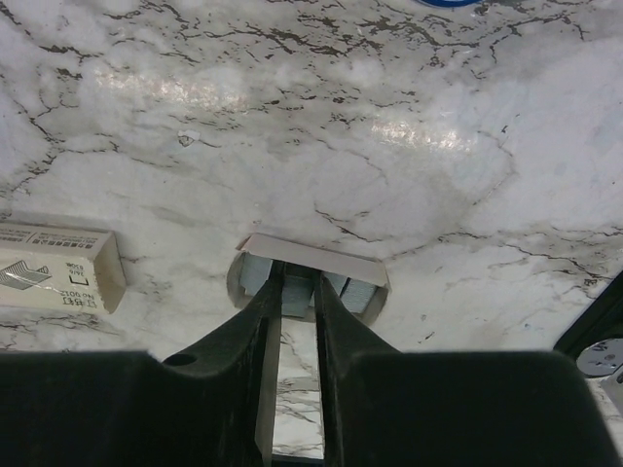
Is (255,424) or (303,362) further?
(303,362)

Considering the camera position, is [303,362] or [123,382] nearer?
[123,382]

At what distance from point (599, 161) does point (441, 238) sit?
0.06 metres

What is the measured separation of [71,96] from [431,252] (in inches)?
5.36

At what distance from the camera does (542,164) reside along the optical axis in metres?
0.13

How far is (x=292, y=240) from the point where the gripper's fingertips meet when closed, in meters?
0.02

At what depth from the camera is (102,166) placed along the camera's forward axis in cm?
13.1

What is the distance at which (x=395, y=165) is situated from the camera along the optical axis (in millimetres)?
130

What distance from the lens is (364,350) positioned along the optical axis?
0.08 meters

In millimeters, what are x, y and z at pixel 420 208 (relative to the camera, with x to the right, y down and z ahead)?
(39, -10, 140)

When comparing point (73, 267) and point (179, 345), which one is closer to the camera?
point (73, 267)

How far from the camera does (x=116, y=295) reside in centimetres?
15.5

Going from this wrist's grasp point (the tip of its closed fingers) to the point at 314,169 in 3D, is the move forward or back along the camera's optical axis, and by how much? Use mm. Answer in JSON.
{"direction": "back", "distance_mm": 18}

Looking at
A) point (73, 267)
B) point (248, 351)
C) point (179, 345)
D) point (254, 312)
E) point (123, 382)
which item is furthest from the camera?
point (179, 345)

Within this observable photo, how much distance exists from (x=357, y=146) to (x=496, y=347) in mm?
129

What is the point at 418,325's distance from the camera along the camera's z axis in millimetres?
178

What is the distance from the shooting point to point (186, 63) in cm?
11.1

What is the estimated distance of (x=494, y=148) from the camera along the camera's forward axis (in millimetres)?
125

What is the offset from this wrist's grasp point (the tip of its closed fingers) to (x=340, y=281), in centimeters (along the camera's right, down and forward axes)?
(1.7, -0.1, 0.7)

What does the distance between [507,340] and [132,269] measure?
175 millimetres

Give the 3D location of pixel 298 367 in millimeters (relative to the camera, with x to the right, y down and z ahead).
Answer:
(-8, 68, 198)

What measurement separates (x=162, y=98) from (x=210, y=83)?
0.02 meters

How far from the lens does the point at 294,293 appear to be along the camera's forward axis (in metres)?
0.16

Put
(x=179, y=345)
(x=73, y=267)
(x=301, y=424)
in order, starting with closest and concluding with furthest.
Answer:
(x=73, y=267)
(x=179, y=345)
(x=301, y=424)

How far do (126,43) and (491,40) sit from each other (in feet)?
0.34

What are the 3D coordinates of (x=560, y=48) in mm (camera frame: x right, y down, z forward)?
(70, -53, 107)

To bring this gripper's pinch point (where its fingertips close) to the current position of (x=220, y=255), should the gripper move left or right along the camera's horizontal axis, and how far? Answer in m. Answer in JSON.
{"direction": "left", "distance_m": 0.032}
